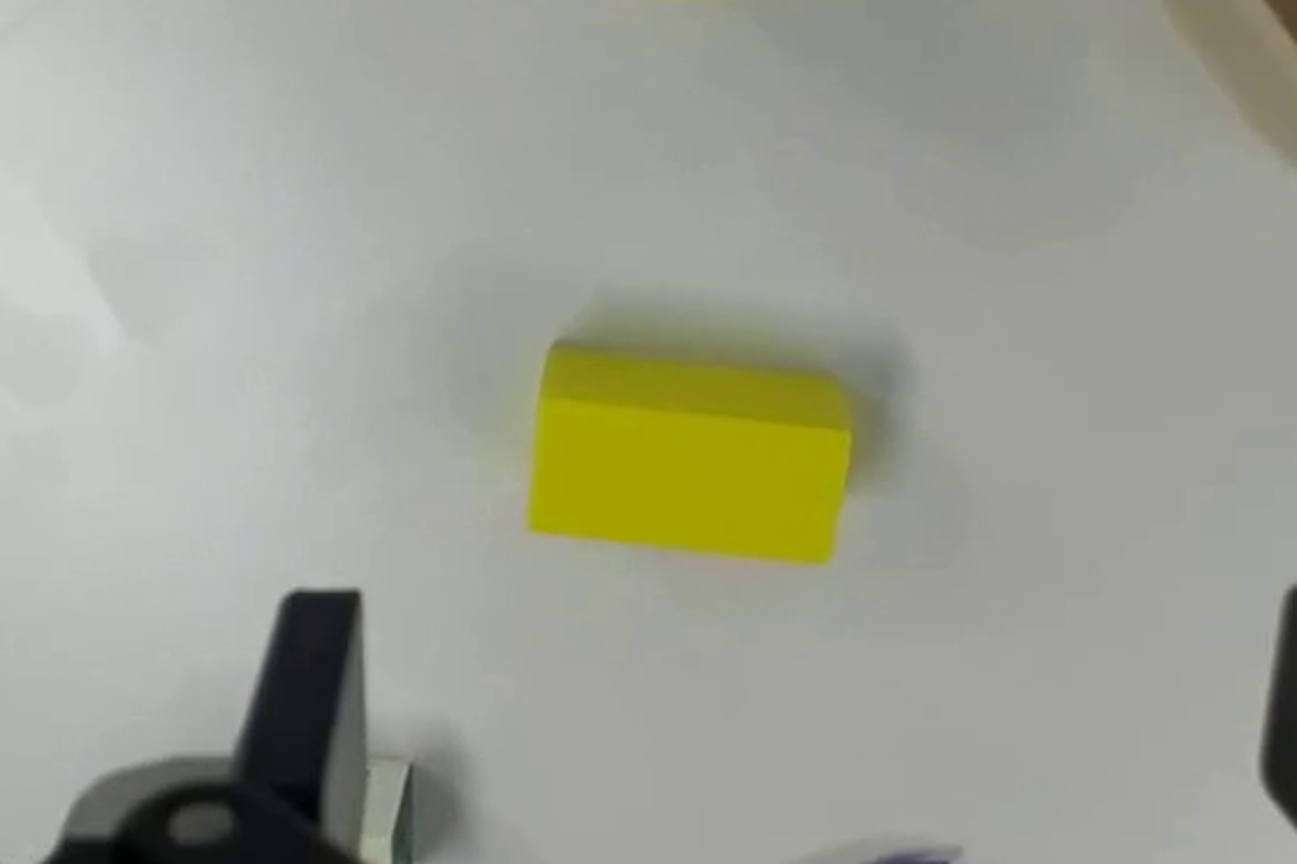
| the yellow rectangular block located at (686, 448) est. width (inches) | 1.4 |
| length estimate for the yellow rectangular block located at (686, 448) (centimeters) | 5.9 |
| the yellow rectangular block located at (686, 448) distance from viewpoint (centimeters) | 31.9 |
